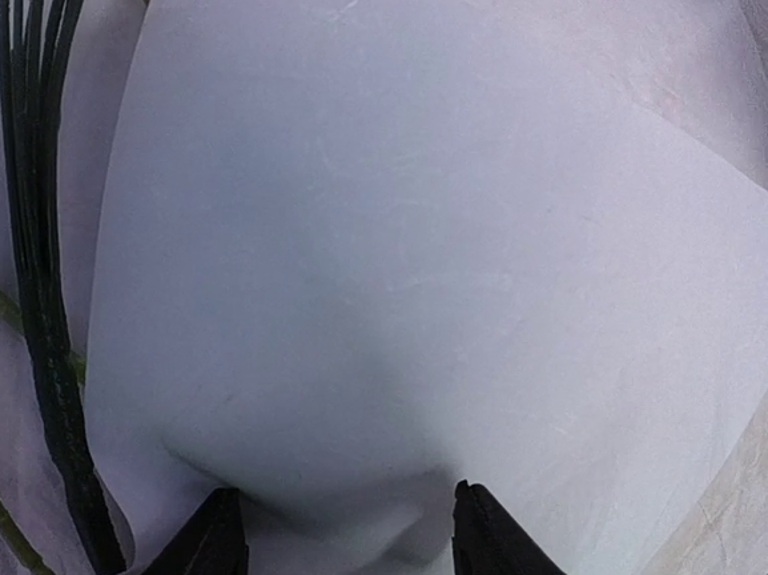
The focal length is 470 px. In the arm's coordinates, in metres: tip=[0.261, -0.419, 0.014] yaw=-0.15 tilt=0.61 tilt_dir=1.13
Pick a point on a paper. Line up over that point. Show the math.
Paper: at (382, 290)
Going straight down, the gripper lands at: (345, 502)
Offset right in the picture ≈ 0.009 m
Offset up in the picture ≈ 0.049 m
Picture right, in the arm's axes = (cos(yaw), sin(yaw)) = (cos(-0.15), sin(-0.15)) = (0.989, -0.149)
Picture up, in the arm's axes = (-sin(yaw), cos(yaw)) = (0.149, 0.989)
Move = offset right · picture right + offset up · picture up = 0.009 · (0.989, -0.149) + 0.049 · (0.149, 0.989) = (0.016, 0.047) m
New position = tip + move = (0.261, -0.419) + (0.016, 0.047) = (0.277, -0.372) m
Distance to move = √(0.016² + 0.047²) = 0.050 m
Lined up before moving (within 0.02 m)? 0.050 ≥ 0.02, so no
